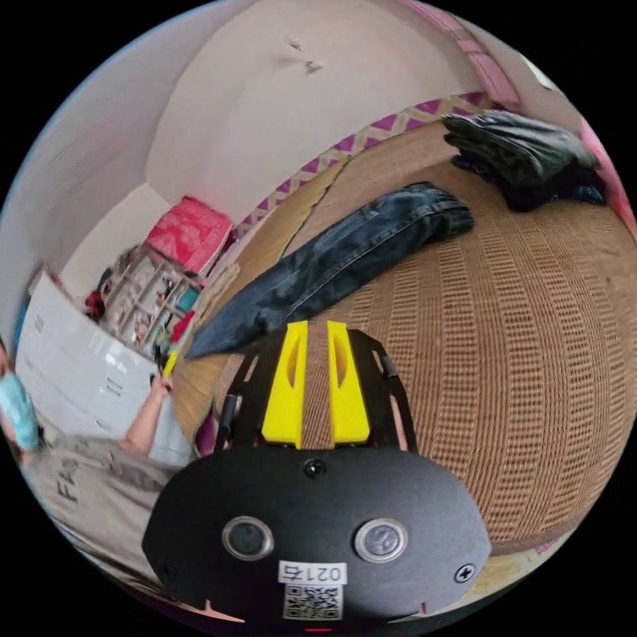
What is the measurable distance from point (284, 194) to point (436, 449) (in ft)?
6.985

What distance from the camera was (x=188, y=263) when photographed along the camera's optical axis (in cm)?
187.3

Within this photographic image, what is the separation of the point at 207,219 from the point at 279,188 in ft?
3.657

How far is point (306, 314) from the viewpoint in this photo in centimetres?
30.9

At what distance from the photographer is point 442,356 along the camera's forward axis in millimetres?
157

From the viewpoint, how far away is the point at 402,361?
0.182 meters

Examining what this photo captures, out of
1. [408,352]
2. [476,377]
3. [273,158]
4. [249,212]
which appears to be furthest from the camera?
[249,212]

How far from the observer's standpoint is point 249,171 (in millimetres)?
1479

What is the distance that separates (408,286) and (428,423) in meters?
0.162

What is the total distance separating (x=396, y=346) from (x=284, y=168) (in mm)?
1962

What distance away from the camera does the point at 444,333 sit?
166mm

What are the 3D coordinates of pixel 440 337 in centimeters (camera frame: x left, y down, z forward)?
(-12.1, 1.4, 16.8)

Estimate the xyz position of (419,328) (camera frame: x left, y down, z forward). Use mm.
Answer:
(-107, 5, 188)

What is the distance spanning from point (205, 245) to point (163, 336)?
1.235 metres

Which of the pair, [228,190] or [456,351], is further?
[228,190]

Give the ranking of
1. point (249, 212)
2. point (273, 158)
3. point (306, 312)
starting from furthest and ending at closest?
point (249, 212)
point (273, 158)
point (306, 312)

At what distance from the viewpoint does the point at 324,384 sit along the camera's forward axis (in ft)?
0.757

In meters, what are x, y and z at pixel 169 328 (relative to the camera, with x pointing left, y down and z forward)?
(1.893, 0.061, 1.921)

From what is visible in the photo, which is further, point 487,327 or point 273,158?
point 273,158

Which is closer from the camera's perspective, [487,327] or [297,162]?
[487,327]

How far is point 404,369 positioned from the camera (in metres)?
0.177

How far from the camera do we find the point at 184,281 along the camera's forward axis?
6.844 feet

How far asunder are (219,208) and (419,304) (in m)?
2.675
